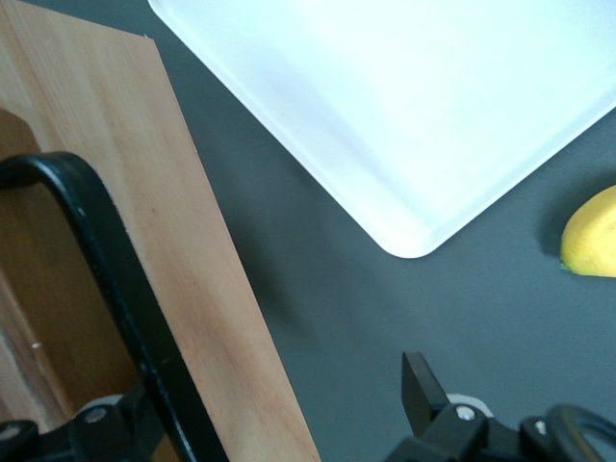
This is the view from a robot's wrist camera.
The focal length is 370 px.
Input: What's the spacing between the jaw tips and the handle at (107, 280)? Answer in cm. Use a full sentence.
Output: The handle at (107, 280) lies roughly 8.0 centimetres from the fingertips.
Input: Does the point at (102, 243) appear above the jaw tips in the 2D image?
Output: Yes.
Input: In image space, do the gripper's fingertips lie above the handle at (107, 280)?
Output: No.
